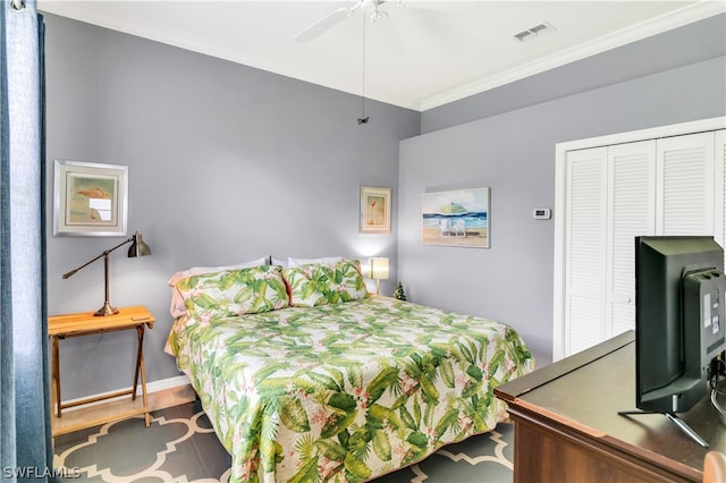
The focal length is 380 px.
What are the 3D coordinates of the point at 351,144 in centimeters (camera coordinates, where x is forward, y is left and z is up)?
(427, 13, 108)

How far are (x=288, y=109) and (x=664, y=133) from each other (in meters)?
3.08

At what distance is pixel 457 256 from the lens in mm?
4059

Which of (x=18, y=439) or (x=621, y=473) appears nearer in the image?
(x=621, y=473)

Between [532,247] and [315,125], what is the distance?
7.97 feet

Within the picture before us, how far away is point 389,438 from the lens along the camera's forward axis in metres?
1.92

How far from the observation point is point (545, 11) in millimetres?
2805

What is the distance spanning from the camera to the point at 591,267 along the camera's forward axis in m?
3.07

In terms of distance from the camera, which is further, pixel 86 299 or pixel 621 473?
pixel 86 299

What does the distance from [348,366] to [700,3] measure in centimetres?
340

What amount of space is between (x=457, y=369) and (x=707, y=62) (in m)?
2.53

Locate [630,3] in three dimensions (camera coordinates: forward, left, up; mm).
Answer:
(2709, -1880, 1673)

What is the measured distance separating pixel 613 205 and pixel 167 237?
352cm

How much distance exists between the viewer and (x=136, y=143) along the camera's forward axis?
3.01 metres

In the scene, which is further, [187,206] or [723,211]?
[187,206]

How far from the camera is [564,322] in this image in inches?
127

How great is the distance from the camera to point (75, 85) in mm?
2758

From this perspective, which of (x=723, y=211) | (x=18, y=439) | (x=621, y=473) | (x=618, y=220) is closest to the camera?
(x=621, y=473)

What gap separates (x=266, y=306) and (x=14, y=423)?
1676mm

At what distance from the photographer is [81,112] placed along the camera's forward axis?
2.79 meters

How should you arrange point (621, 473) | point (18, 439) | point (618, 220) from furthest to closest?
point (618, 220) > point (18, 439) > point (621, 473)

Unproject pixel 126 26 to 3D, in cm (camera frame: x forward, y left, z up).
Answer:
(293, 180, 163)

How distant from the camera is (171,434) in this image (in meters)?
2.47
